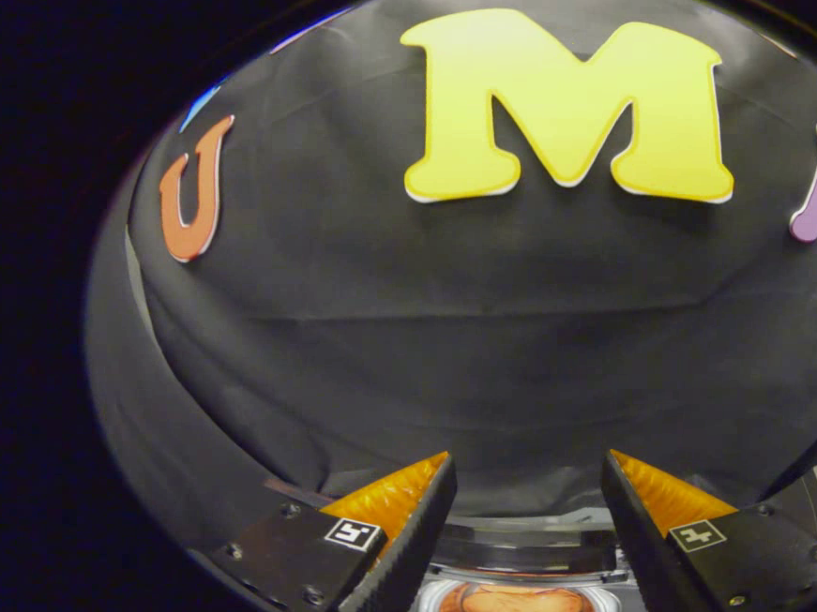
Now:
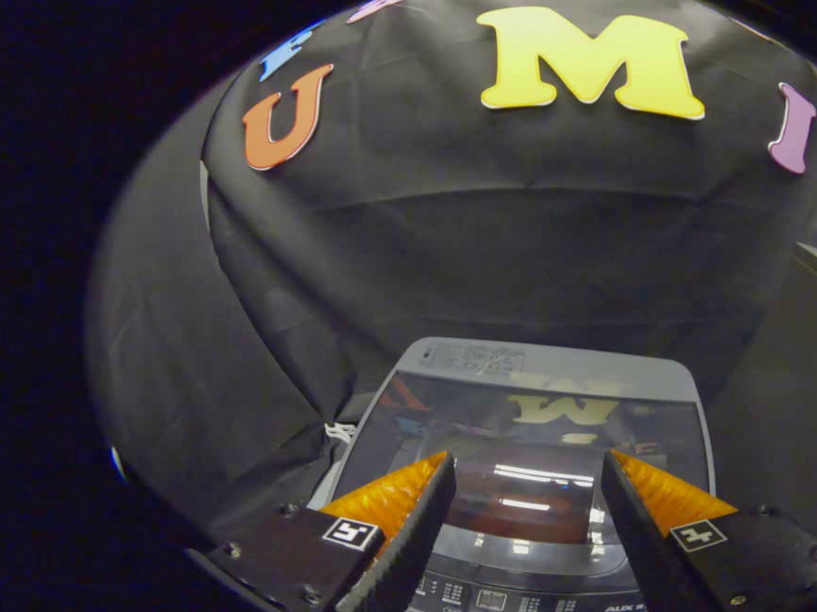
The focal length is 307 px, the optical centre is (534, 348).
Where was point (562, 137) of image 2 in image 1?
[527, 243]
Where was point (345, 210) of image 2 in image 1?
[277, 322]
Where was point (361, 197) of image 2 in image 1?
[290, 310]
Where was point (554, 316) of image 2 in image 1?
[527, 431]
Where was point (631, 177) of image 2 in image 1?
[619, 286]
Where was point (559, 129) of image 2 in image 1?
[524, 231]
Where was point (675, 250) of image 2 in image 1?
[662, 359]
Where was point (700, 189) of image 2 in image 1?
[700, 289]
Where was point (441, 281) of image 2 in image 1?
[399, 403]
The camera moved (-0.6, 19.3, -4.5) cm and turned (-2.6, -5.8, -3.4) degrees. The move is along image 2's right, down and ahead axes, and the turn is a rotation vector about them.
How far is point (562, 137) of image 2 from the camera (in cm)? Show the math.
In image 1: (527, 243)
Lens distortion: too large to triangulate
Depth ≈ 32.0 cm
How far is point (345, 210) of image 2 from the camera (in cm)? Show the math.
In image 1: (277, 322)
Lens distortion: too large to triangulate
Depth ≈ 40.4 cm
